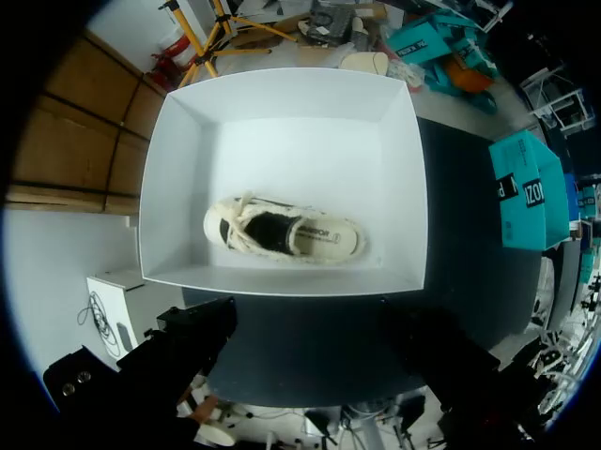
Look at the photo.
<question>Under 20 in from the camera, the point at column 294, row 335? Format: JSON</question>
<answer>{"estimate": true}</answer>
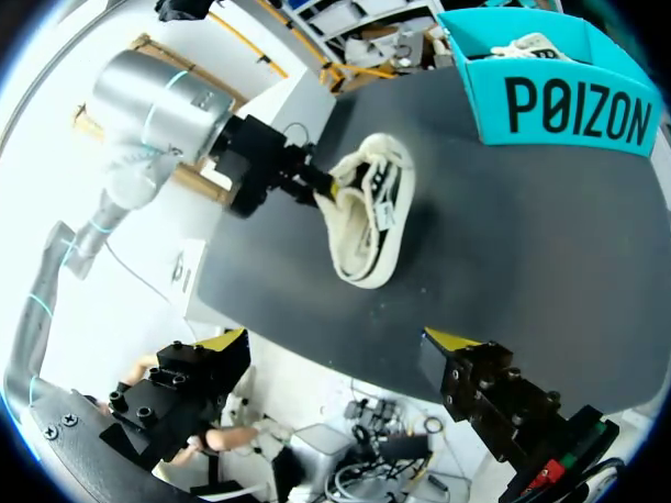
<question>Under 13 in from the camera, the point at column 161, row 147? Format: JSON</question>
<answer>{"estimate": true}</answer>
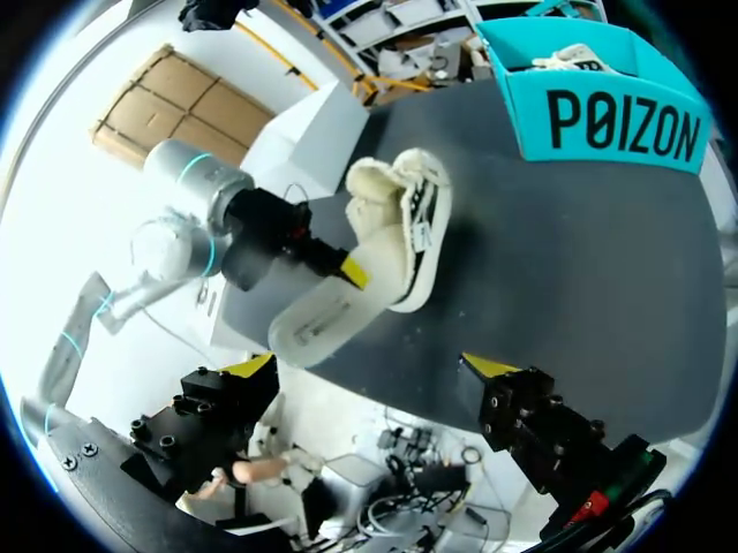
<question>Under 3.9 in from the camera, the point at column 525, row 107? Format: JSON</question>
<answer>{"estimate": false}</answer>
